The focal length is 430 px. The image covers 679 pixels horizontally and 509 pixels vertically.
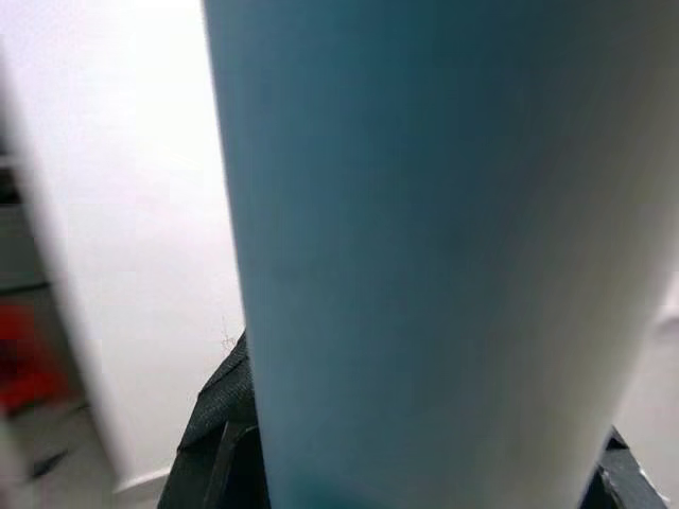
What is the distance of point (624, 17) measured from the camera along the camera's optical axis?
0.135ft

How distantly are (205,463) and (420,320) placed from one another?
0.131 ft

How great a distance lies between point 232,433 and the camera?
63 millimetres

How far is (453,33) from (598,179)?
2.2 centimetres

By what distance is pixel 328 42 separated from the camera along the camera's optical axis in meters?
0.042

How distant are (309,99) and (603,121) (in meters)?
0.030

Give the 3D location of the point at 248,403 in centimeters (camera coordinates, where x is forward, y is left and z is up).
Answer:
(6.5, 1.4, -2.3)

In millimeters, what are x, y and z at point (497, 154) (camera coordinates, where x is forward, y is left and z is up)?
(43, -16, 10)

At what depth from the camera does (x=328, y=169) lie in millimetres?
46

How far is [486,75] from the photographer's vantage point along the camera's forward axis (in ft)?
0.135

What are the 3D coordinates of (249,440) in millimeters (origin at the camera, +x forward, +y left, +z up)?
(64, 14, -28)

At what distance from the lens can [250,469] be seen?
65 mm

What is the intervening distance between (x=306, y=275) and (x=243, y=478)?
3.5cm

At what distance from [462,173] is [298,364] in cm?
3.2

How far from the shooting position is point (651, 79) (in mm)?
43

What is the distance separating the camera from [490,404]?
0.053m

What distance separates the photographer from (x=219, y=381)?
3.03 inches
